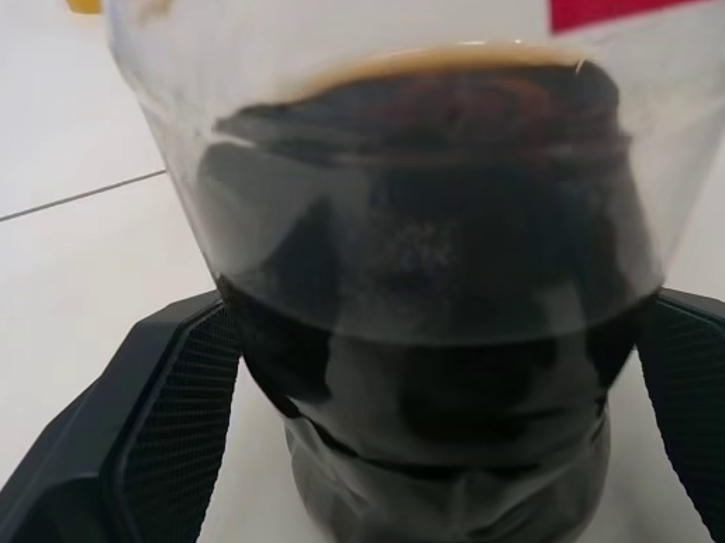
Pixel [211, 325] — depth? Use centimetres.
That's 8.2 centimetres.

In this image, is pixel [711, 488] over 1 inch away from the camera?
yes

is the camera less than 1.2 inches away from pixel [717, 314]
no

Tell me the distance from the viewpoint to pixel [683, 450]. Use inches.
Maybe 2.9 inches.

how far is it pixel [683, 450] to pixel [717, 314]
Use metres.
About 0.020 metres apart.

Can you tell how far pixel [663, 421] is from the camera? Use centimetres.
The depth is 8.0 centimetres.

